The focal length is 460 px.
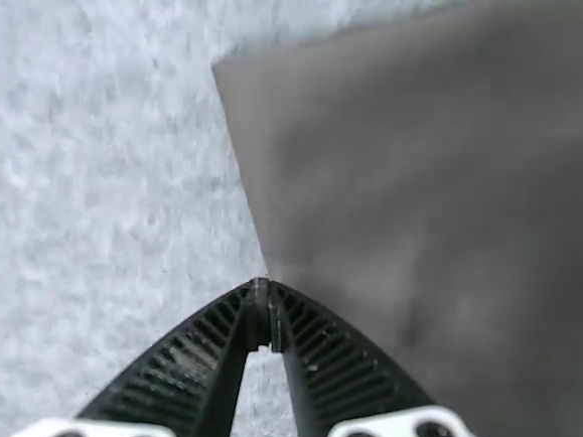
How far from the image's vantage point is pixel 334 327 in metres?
0.102

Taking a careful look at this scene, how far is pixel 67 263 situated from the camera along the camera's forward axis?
149 mm

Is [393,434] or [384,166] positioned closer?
[393,434]

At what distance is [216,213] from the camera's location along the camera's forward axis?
146 millimetres

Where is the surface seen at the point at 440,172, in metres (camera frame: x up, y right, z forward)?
(0.014, 0.044, 0.136)

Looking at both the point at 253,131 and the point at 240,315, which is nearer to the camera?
the point at 240,315

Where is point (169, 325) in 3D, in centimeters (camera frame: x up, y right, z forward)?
(-3.6, -4.1, 15.4)

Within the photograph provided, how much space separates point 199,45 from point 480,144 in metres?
0.088

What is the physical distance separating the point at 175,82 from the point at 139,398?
9.2 centimetres

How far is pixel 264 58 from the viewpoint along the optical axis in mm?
136

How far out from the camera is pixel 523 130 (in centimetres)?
13.4

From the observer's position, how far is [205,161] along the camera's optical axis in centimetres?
14.3

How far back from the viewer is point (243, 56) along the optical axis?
0.137 m

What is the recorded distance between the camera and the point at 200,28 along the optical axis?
0.135 metres

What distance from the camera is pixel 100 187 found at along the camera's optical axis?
0.474 ft

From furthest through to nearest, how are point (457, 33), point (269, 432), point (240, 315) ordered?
point (269, 432)
point (457, 33)
point (240, 315)

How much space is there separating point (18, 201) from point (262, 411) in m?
0.106

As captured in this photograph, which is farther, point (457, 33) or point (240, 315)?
point (457, 33)

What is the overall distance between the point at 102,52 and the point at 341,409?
0.391ft

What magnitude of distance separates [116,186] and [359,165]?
3.01 inches

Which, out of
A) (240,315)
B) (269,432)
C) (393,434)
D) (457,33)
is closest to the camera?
(393,434)

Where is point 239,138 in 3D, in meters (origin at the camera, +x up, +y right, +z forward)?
(0.025, -0.016, 0.141)
